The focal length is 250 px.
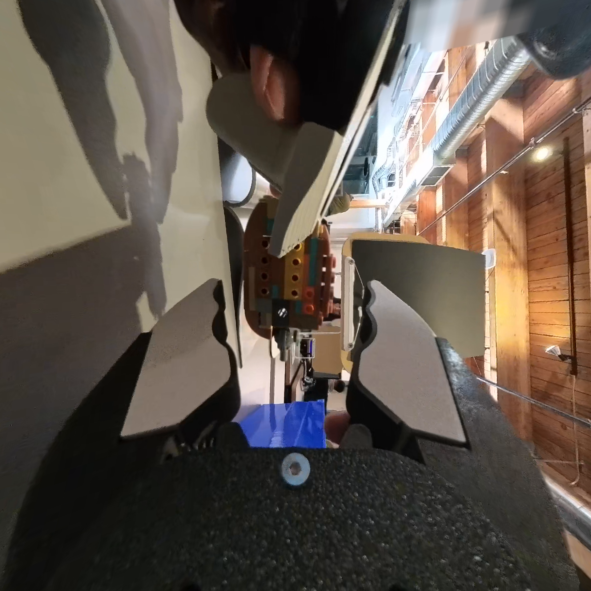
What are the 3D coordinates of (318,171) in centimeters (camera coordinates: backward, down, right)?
(-9.3, -4.6, 0.9)

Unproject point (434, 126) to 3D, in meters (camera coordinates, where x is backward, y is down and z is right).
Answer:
(-4.601, -3.133, 2.584)

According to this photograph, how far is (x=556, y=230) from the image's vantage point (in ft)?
8.92

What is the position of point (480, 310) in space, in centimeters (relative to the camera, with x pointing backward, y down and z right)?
(-68.7, 4.2, 51.4)

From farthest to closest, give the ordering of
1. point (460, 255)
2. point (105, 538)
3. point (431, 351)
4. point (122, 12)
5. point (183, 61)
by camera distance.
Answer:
1. point (460, 255)
2. point (183, 61)
3. point (122, 12)
4. point (431, 351)
5. point (105, 538)

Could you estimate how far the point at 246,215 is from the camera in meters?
0.27

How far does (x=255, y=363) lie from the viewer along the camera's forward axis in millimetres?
375

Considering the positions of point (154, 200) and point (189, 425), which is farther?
point (154, 200)

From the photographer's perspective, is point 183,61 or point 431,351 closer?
point 431,351

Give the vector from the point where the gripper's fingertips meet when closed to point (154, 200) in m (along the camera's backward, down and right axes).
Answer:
(-0.001, -0.047, -0.082)

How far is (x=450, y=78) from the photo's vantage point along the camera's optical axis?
4105mm

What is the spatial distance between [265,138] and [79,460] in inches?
4.47

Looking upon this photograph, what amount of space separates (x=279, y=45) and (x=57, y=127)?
8.7 cm

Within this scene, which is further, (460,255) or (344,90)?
(460,255)

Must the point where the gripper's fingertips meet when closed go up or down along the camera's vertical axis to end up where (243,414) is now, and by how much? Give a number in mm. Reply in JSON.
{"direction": "down", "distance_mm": 161}

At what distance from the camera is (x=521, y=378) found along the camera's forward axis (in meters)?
3.04

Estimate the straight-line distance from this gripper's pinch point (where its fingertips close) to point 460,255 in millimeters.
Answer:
683

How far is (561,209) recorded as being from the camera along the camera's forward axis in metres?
2.66

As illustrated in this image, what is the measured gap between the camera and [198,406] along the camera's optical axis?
0.212 feet

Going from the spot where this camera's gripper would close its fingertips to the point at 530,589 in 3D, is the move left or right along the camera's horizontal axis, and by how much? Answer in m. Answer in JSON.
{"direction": "right", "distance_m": 0.036}

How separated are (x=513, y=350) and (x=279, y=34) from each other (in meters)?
4.10

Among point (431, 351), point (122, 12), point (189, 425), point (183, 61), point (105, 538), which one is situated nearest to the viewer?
point (105, 538)

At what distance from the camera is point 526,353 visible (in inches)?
119.85

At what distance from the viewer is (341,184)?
3968mm

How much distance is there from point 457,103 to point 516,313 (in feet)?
9.06

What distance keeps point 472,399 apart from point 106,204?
16.0cm

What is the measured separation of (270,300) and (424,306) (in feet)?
1.92
